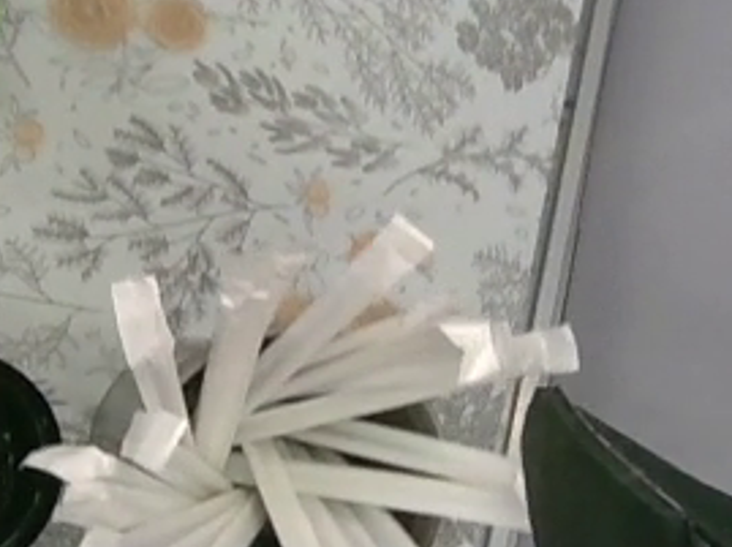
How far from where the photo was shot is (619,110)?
597 mm

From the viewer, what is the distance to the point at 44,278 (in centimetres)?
47.1

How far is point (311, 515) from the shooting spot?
380 mm

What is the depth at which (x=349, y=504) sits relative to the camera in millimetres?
384

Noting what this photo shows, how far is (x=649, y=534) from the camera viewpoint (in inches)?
4.07

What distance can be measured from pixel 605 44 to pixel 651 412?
207 millimetres

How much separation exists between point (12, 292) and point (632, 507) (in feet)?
1.322

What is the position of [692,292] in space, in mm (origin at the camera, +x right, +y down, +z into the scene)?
(147, 9, 500)

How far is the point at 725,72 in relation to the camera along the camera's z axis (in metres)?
0.521

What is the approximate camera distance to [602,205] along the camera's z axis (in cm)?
58.4

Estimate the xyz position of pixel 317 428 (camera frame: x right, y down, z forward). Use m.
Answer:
(-0.019, 0.057, 0.392)

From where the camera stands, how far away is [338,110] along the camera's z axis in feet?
1.729

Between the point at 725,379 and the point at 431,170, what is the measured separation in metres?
0.170

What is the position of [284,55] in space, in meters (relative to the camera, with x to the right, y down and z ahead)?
(-0.041, -0.106, 0.520)

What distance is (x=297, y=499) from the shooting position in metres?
0.383
